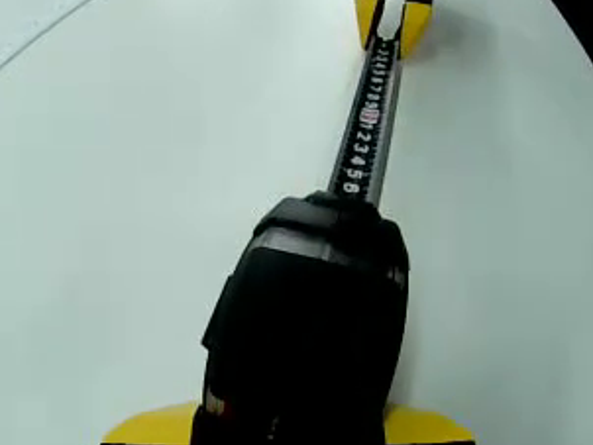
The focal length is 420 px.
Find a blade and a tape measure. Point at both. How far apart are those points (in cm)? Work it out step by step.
Blade: at (370, 110), depth ≈ 26.2 cm
Tape measure: at (305, 344), depth ≈ 8.4 cm
Difference across the image ≈ 9.8 cm
Depth difference = 26.2 - 8.4 = 17.8 cm
Total distance = sqrt(difference across the image^2 + depth difference^2) = sqrt(9.8^2 + 17.8^2) = 20.3 cm
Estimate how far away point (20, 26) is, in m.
0.362
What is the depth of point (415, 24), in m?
0.296
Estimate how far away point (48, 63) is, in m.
0.305
